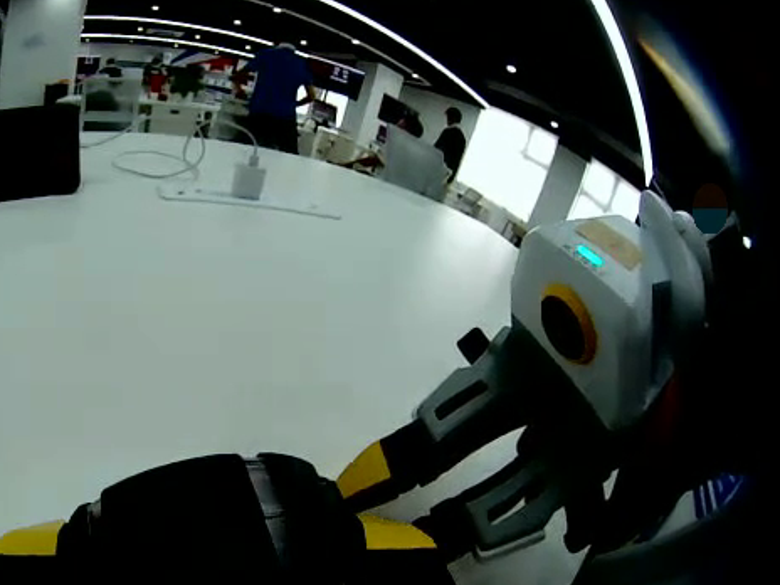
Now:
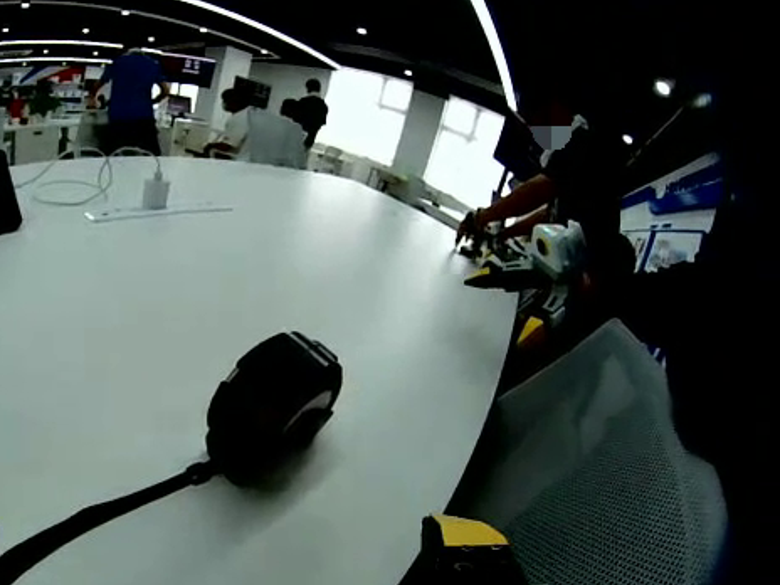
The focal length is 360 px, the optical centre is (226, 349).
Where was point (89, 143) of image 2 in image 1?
[227, 132]
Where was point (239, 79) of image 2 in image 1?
[387, 98]
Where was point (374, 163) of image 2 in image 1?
[510, 216]
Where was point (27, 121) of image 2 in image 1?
[166, 99]
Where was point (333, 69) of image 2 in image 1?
[482, 107]
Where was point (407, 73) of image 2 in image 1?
[553, 125]
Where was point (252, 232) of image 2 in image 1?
[351, 249]
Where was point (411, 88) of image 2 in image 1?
[555, 142]
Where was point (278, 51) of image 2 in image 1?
[428, 77]
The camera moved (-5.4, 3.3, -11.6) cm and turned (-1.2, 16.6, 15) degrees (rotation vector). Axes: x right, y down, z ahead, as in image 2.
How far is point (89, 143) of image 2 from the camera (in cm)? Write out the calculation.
Match in image 1: (227, 132)
Lens distortion: too large to triangulate
Depth ~ 282.7 cm
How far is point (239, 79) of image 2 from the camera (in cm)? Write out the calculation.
Match in image 1: (387, 98)
Lens distortion: too large to triangulate
Depth ~ 315.6 cm
